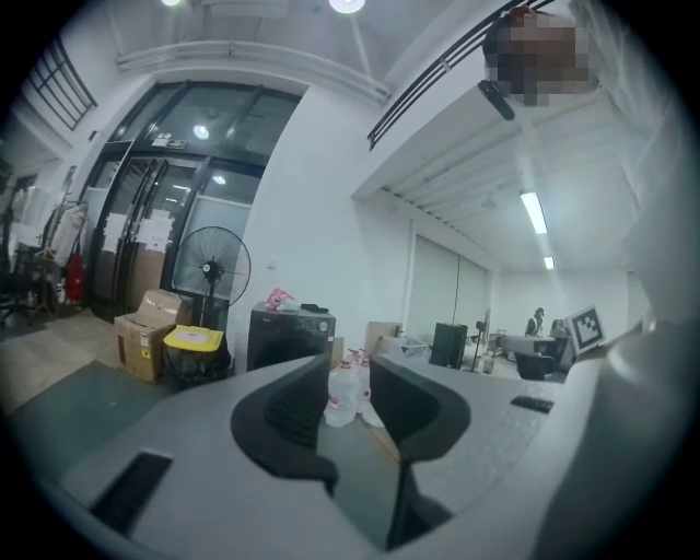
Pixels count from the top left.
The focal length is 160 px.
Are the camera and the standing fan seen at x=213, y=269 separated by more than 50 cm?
Yep.
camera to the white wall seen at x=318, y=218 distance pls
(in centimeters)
196.7 cm or so.
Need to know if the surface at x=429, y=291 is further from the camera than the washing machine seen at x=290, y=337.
Yep.
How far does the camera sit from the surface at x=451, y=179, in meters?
Looks like 1.753 m.
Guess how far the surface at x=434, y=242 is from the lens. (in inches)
121.3 in.
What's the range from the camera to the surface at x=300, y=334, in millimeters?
Maybe 1069 mm.
